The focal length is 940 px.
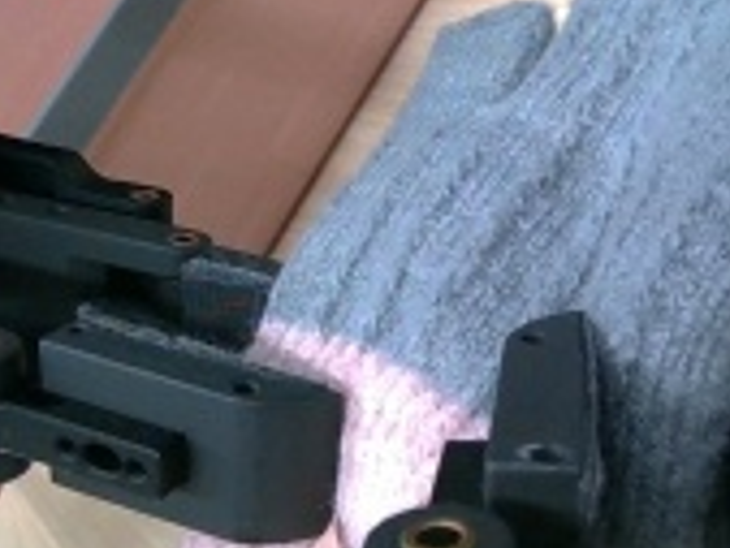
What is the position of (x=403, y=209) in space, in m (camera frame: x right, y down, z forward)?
(0.006, -0.008, 0.126)

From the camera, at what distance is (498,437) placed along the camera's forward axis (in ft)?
0.243

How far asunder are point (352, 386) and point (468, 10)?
0.245m

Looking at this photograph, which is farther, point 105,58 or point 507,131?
point 105,58

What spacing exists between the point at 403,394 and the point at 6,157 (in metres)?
0.119

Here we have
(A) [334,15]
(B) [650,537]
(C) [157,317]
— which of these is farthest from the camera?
(A) [334,15]

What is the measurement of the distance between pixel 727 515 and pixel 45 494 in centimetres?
33.6

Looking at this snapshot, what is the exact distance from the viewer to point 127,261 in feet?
0.579

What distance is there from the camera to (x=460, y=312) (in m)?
0.113

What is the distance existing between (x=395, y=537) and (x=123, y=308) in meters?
0.121

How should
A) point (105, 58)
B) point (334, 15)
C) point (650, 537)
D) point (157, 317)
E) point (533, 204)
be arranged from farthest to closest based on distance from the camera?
point (334, 15), point (105, 58), point (157, 317), point (533, 204), point (650, 537)

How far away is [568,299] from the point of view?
10.4 cm

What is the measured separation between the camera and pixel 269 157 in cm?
33.2

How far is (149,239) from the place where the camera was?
177mm

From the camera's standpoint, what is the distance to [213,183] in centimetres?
32.2

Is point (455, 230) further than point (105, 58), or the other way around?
point (105, 58)

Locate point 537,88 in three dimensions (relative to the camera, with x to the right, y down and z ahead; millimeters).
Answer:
(25, -27, 134)

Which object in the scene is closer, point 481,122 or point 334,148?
point 481,122

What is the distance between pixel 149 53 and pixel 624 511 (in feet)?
0.785

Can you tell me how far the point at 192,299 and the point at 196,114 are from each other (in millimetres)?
153

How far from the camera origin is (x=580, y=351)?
0.089m

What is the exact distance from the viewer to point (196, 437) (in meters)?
0.129

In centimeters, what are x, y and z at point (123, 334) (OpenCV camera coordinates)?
(-3.3, 0.9, 14.1)
